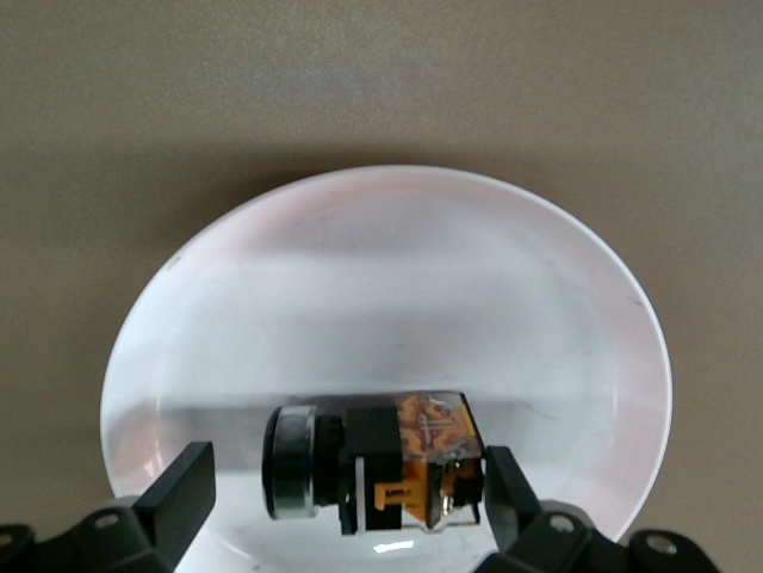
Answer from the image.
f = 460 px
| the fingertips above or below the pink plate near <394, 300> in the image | Below |
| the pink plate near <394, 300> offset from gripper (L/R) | Right: 1.4 centimeters |
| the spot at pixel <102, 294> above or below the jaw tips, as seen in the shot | Above |
